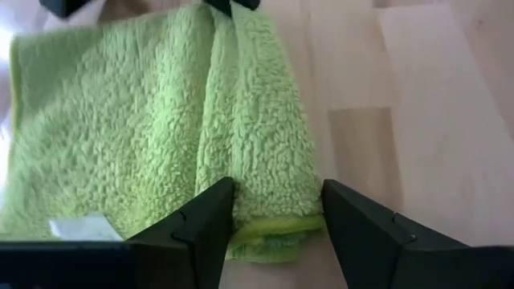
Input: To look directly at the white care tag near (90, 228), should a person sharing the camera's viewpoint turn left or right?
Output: Left.
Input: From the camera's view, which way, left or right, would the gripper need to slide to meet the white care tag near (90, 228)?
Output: Left.
